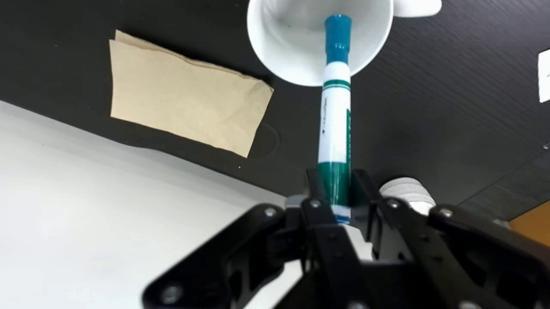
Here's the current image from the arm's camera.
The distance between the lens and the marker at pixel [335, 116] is 17.3 centimeters.
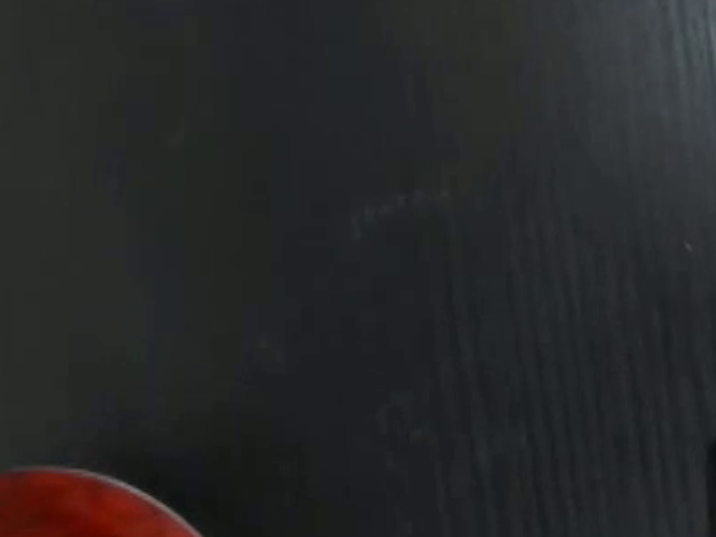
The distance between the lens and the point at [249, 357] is 25.0 centimeters.
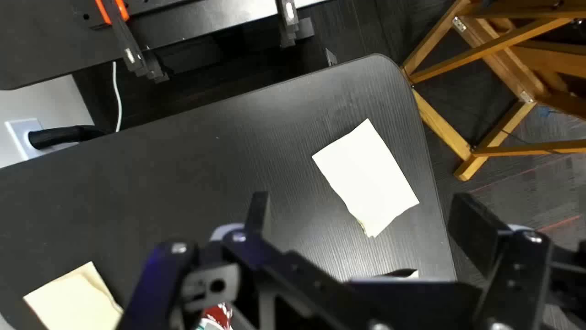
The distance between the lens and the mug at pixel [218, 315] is 47.7 centimeters.
